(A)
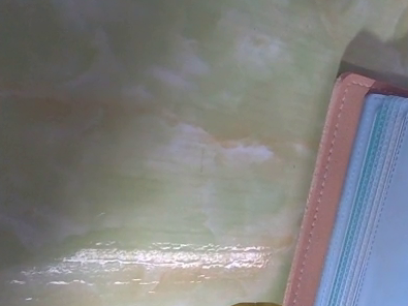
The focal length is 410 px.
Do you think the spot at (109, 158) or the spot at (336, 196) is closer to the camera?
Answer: The spot at (109, 158)
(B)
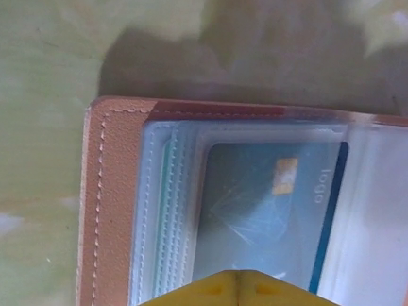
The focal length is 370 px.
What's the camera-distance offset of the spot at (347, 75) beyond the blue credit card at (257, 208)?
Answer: 0.025 metres
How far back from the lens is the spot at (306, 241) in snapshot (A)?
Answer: 0.141 metres
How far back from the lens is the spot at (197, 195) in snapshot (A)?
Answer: 0.126 metres
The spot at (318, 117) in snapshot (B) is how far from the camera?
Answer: 0.124 metres
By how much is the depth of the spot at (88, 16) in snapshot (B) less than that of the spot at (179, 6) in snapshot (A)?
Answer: 0.029 metres
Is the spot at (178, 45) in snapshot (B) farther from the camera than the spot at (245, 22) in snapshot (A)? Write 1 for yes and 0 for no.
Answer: 0
